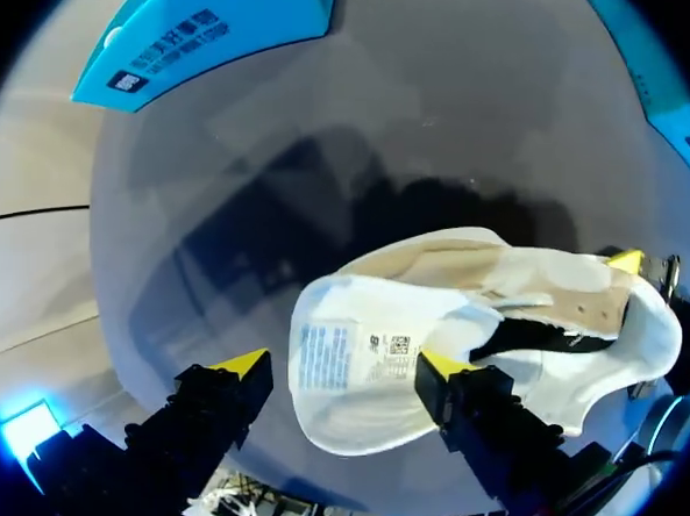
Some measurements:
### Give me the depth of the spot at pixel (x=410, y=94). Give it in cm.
15.9 centimeters

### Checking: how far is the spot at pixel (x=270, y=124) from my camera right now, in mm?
190 millimeters

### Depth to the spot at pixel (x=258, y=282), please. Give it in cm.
21.5 centimeters

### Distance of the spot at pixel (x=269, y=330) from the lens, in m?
0.220 meters

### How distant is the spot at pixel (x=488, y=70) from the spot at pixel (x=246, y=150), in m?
0.230 meters

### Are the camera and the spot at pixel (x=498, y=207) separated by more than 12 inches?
no

